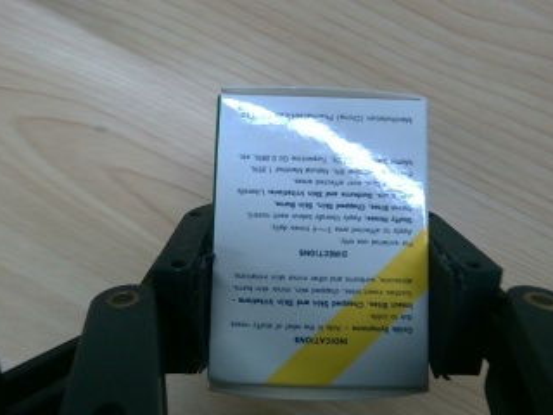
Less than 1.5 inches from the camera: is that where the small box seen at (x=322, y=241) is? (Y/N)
N
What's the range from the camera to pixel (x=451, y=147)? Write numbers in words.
five inches
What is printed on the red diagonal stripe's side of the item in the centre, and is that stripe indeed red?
The diagonal stripe is yellow rather than red, and the side bearing it carries printed text.
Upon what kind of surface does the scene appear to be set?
A light wood-grain surface
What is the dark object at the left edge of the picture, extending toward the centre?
A black gripper finger
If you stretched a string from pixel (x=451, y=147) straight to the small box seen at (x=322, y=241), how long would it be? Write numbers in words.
four inches
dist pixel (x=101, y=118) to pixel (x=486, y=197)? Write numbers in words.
six inches
